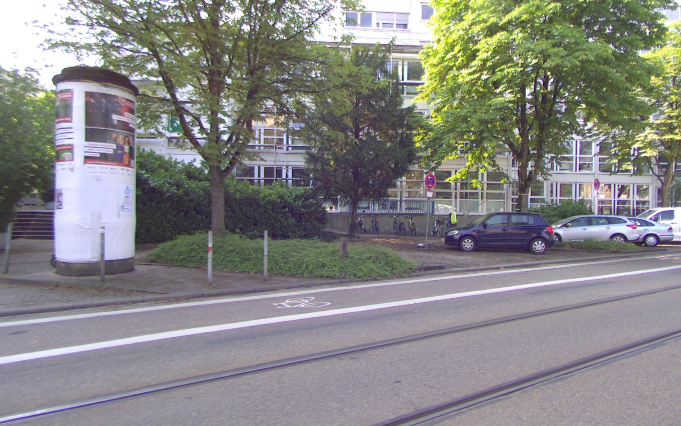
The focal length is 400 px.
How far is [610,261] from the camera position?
40.6 feet

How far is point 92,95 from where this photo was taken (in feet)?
37.2

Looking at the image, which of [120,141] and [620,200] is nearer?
[120,141]

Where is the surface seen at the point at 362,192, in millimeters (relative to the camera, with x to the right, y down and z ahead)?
(977, -874, 18131)

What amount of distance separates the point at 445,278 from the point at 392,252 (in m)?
1.76

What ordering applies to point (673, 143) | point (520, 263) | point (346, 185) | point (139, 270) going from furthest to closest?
point (673, 143)
point (346, 185)
point (520, 263)
point (139, 270)

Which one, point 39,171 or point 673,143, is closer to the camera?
point 39,171

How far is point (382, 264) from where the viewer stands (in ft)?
32.4

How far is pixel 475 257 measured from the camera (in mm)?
12881

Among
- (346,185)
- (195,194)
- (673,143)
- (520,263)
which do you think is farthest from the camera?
(673,143)

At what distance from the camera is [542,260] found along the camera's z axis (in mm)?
12539

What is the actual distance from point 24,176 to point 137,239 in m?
5.73

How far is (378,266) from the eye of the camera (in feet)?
32.0

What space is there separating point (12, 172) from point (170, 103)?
20.2ft

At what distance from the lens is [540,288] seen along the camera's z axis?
788cm

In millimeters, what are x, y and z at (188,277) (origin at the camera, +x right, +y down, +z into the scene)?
(-3106, 1253, 8156)

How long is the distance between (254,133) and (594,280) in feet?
29.6

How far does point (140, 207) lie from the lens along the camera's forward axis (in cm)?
875

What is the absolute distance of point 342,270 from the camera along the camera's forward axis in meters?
9.67

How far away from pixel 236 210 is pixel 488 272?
9.38 metres

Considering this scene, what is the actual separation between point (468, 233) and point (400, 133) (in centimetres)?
577

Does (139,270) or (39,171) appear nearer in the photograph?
(139,270)

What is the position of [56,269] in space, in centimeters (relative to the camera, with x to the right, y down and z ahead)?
(-611, 118, 854)
